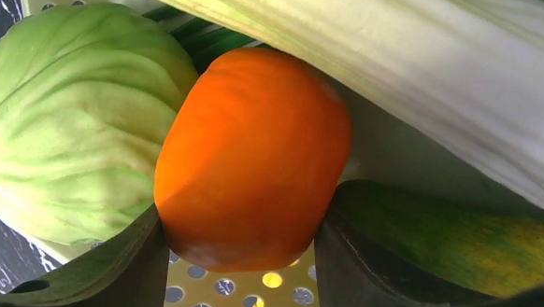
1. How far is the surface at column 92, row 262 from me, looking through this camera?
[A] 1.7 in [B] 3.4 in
B
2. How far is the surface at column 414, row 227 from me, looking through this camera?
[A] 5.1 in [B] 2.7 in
A
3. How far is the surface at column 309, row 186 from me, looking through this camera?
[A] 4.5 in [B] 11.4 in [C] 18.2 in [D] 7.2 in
A
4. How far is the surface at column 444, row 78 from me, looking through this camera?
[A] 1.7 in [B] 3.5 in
B
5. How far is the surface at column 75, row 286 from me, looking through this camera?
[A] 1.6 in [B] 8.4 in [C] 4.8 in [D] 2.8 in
D
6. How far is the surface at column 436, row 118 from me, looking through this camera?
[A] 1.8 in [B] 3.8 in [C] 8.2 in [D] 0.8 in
B
